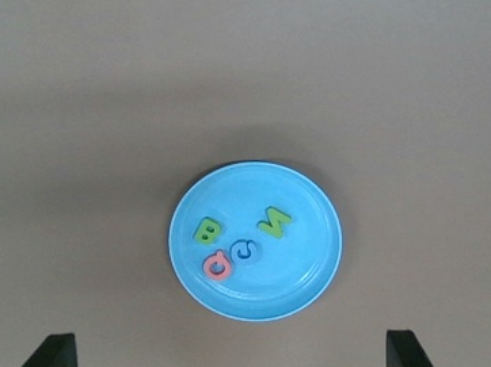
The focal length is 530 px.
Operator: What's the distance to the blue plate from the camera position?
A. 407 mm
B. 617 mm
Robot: B
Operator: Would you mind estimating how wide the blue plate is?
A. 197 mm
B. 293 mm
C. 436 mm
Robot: A
